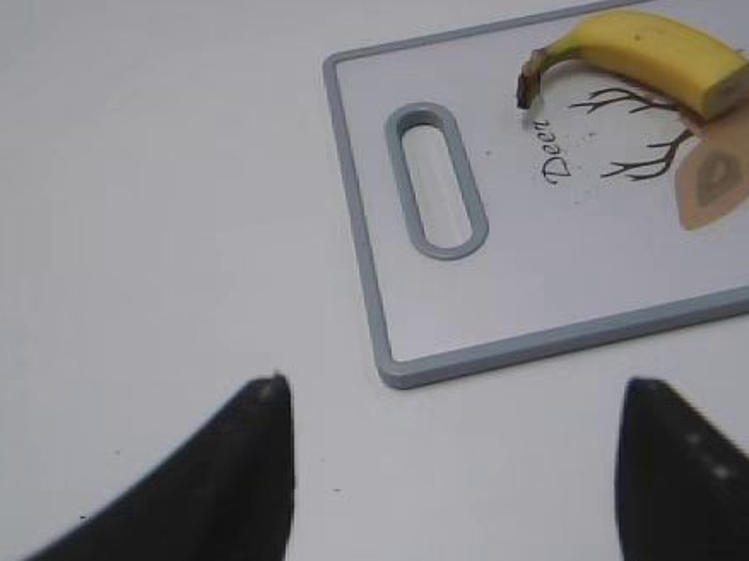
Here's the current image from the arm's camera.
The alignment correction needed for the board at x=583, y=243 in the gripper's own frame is 6.7 centimetres right and 8.4 centimetres down.
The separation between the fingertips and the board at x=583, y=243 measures 29.7 centimetres.
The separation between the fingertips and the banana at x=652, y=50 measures 37.1 centimetres.
